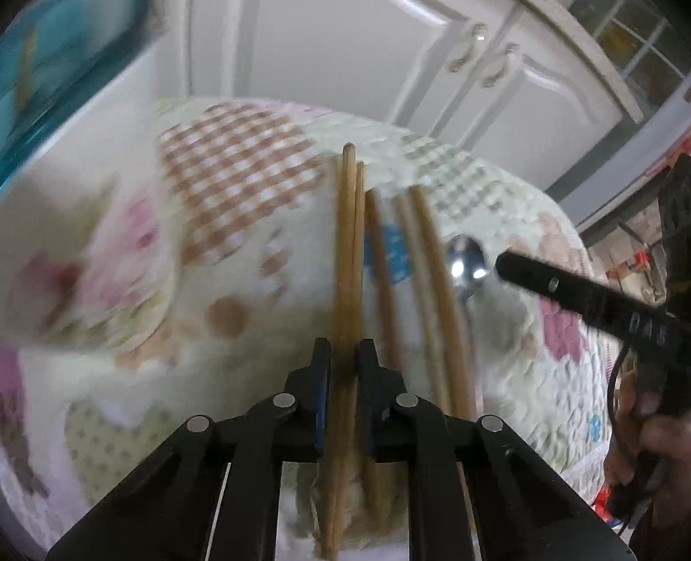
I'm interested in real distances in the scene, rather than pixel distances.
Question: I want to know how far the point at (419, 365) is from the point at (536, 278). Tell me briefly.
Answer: Estimated: 7.9 cm.

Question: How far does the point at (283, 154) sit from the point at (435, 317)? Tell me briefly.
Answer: Around 14.7 cm, point to point.

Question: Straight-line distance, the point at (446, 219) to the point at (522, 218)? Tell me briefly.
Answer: The distance is about 11.2 cm.

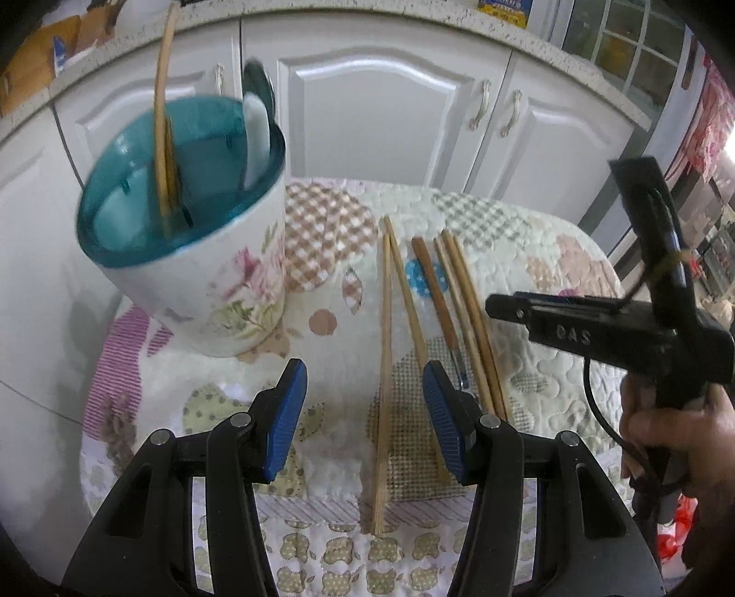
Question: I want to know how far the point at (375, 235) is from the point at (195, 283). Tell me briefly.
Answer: Estimated: 18.4 cm.

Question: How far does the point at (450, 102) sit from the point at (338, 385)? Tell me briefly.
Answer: Around 48.6 cm, point to point.

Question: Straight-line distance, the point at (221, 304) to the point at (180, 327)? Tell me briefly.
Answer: The distance is about 3.4 cm.

